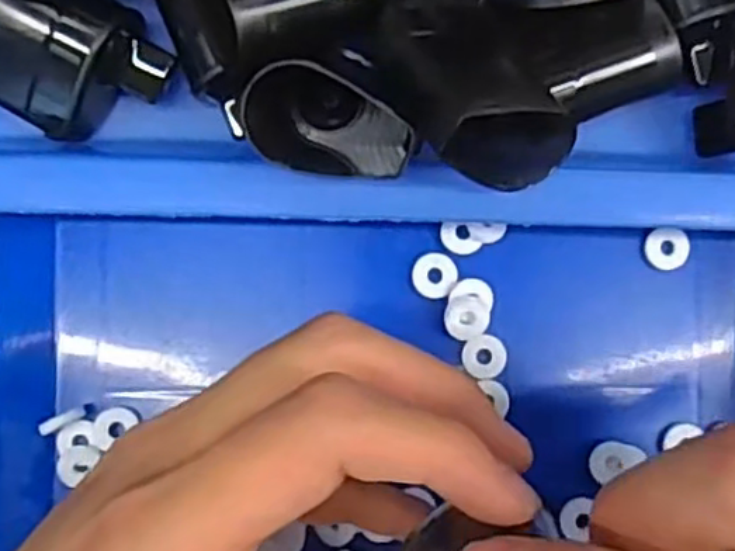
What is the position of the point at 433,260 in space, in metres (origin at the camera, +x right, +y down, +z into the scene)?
(0.020, -0.004, 0.265)

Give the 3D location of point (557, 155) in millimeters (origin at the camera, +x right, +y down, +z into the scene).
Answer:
(44, -28, 203)

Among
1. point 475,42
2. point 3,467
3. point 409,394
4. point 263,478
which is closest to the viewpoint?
point 263,478

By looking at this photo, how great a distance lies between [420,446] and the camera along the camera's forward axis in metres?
0.155

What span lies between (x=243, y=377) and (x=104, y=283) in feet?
0.349

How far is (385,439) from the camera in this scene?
15.3 cm

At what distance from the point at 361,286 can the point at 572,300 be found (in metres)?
0.066

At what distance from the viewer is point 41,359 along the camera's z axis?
10.18 inches

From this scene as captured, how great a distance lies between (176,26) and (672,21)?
125 mm

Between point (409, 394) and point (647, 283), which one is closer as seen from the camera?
point (409, 394)

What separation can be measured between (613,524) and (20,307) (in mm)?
178

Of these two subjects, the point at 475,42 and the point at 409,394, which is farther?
the point at 475,42

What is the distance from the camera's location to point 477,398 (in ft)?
0.603

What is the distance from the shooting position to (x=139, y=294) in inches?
10.59

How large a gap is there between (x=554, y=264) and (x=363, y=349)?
0.110 m

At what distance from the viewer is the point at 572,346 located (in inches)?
10.70

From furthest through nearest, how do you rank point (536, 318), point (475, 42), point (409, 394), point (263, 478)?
point (536, 318) → point (475, 42) → point (409, 394) → point (263, 478)

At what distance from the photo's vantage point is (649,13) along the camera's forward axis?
0.722 feet

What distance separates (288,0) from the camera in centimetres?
19.7

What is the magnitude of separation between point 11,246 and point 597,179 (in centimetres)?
17.2

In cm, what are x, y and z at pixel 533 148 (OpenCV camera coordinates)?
(3.9, -3.0, 20.2)

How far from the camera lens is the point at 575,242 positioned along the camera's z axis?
10.64 inches
